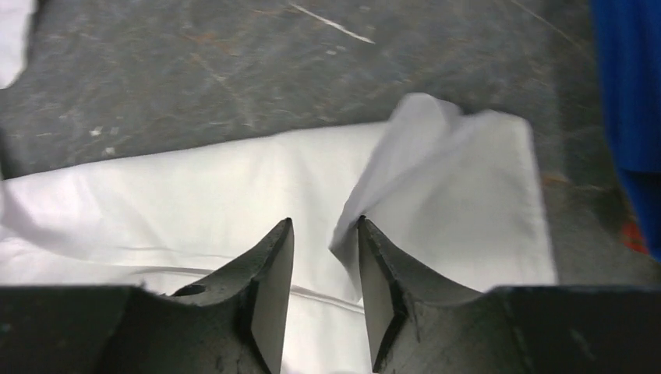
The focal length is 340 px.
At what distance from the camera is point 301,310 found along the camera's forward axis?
0.733 ft

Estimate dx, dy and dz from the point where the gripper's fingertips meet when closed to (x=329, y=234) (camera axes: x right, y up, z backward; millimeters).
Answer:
(2, -13, -63)

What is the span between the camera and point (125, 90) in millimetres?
290

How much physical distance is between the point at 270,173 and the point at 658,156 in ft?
0.618

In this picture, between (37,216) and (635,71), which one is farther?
(37,216)

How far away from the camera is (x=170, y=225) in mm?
258

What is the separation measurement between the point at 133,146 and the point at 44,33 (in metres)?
0.164

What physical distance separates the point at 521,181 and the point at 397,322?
0.162 meters

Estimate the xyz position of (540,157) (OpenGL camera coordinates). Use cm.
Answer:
(11.8, 1.7, -18.7)

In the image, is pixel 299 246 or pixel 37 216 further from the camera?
pixel 37 216

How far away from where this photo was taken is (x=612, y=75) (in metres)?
0.136

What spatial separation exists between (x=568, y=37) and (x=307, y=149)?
0.160 m

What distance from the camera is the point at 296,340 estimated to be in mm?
224

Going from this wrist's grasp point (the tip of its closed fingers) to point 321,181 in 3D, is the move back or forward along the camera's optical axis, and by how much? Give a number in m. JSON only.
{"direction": "forward", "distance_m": 0.062}

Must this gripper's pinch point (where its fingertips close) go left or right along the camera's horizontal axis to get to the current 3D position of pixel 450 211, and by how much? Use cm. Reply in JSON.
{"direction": "right", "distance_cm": 7.1}

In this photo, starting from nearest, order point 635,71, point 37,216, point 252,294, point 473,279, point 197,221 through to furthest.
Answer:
point 252,294, point 635,71, point 473,279, point 197,221, point 37,216

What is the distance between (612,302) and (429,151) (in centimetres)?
16.2

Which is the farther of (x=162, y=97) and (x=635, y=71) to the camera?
(x=162, y=97)

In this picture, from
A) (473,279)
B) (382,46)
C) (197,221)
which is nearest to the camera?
(473,279)

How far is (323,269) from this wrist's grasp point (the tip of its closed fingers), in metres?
0.076

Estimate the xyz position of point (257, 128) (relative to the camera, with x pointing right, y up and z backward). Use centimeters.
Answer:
(-5.2, 4.4, -24.6)

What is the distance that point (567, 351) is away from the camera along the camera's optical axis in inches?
1.19

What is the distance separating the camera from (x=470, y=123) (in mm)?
191

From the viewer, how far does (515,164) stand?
18.8 centimetres

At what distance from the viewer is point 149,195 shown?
0.263 m

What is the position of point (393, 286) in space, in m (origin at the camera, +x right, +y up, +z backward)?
(0.015, -0.023, -0.078)

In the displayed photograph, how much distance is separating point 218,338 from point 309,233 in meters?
0.165
